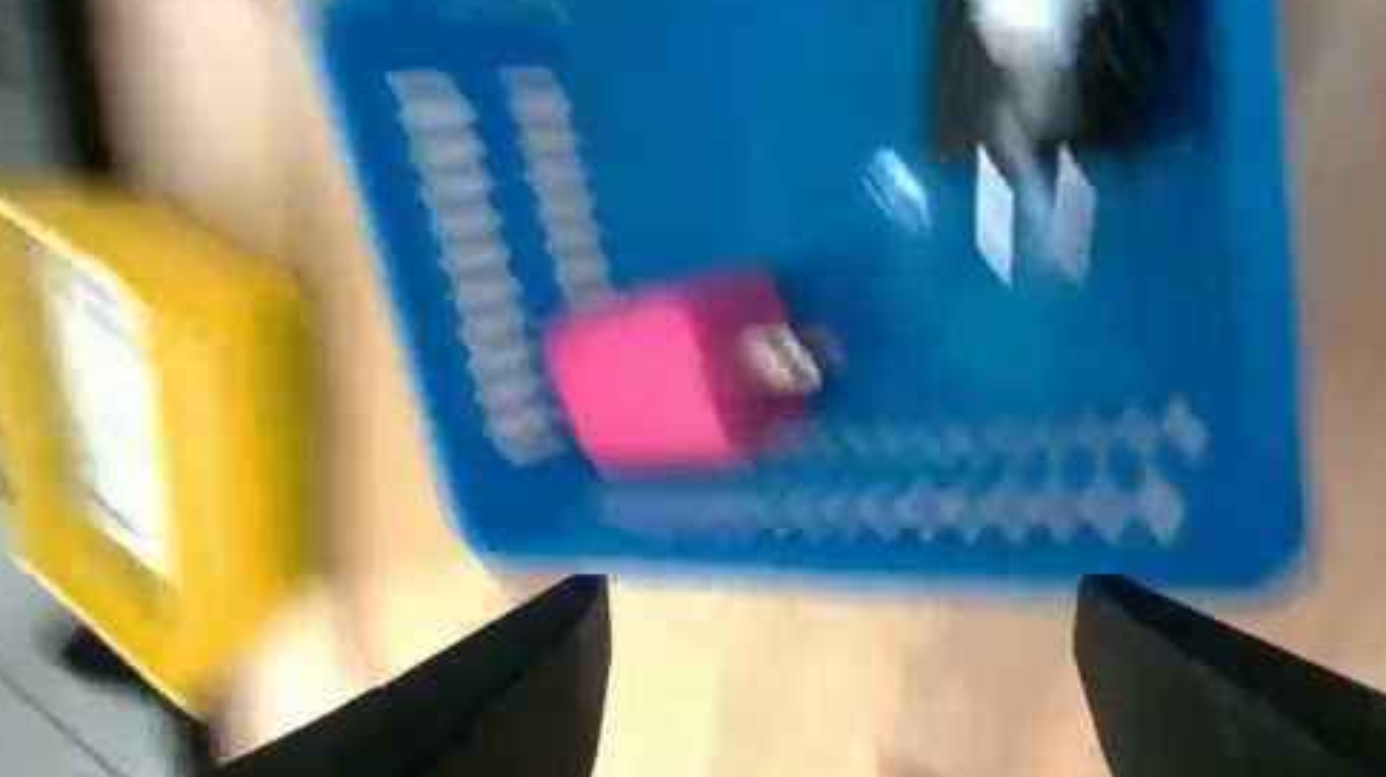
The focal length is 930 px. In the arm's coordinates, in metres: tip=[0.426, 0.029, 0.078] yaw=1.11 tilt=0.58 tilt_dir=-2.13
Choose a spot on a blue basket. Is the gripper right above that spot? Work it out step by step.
Blue basket: pixel (632, 101)
Going straight down, the gripper lands at: (964, 525)
Error right in the picture ≈ -0.095 m
Error up in the picture ≈ 0.066 m
Picture right, in the arm's axes = (cos(yaw), sin(yaw)) = (cos(1.11), sin(1.11)) = (0.445, 0.896)
Picture up, in the arm's axes = (-sin(yaw), cos(yaw)) = (-0.896, 0.445)
Move = error right × picture right + error up × picture up = -0.095 × (0.445, 0.896) + 0.066 × (-0.896, 0.445) = (-0.101, -0.056) m
Target = tip + move = (0.426, 0.029) + (-0.101, -0.056) = (0.325, -0.027) m
Distance to move = √((-0.101)² + (-0.056)²) = 0.115 m
Lined up (within 0.02 m)? 0.115 ≥ 0.02, so no
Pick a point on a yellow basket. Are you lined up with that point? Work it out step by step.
Yellow basket: pixel (175, 409)
Going straight down, the gripper lands at: (964, 525)
Error right in the picture ≈ -0.227 m
Error up in the picture ≈ -0.011 m, ignoring height (the point only appears above the landing spot because of the viewpoint)
Picture right, in the arm's axes = (cos(yaw), sin(yaw)) = (cos(1.11), sin(1.11)) = (0.445, 0.896)
Picture up, in the arm's axes = (-sin(yaw), cos(yaw)) = (-0.896, 0.445)
Move = error right × picture right + error up × picture up = -0.227 × (0.445, 0.896) + (-0.011) × (-0.896, 0.445) = (-0.091, -0.208) m
Target = tip + move = (0.426, 0.029) + (-0.091, -0.208) = (0.335, -0.179) m
Distance to move = √((-0.091)² + (-0.208)²) = 0.227 m
Lined up (within 0.02 m)? 0.227 ≥ 0.02, so no
